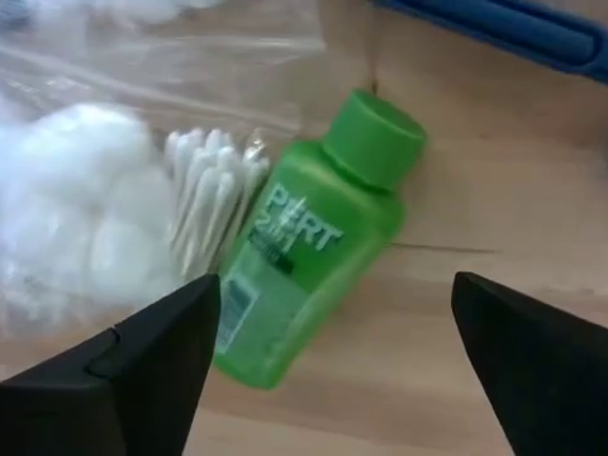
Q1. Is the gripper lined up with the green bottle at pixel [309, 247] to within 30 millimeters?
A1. Yes

